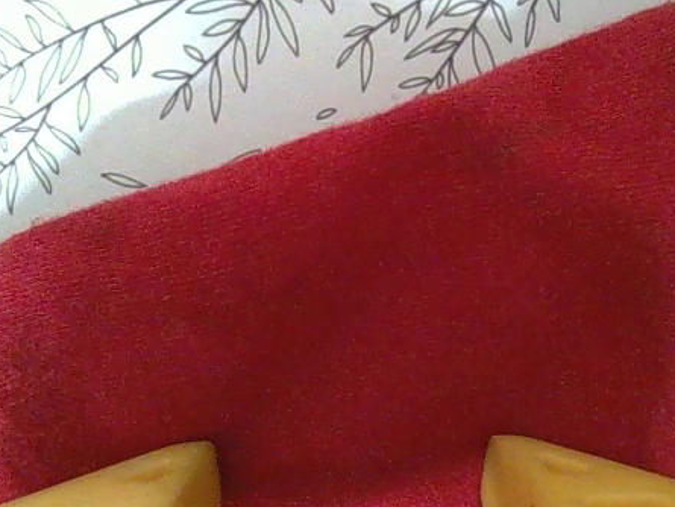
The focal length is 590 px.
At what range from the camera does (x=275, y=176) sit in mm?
85

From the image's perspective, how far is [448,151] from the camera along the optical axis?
0.278ft

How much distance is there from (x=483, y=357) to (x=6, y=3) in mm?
91

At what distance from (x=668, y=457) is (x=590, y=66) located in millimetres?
60

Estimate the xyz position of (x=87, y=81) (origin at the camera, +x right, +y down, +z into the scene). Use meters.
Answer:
(-0.039, -0.027, 0.092)

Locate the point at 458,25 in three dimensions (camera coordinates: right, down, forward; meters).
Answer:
(0.018, -0.034, 0.087)

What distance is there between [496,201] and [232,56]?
1.78 inches

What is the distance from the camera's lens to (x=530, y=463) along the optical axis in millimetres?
80

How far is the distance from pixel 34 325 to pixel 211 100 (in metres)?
0.042

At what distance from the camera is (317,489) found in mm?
92

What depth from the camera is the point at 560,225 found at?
85 millimetres

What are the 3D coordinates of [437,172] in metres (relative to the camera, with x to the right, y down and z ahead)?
(0.014, -0.012, 0.085)

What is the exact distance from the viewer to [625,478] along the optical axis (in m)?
0.075

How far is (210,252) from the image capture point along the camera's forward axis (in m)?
0.086

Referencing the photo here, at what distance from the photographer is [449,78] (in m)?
0.088

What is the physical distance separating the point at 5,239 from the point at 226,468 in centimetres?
5.1

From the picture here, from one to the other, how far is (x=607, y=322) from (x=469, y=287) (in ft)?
0.069

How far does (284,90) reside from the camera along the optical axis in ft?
0.296
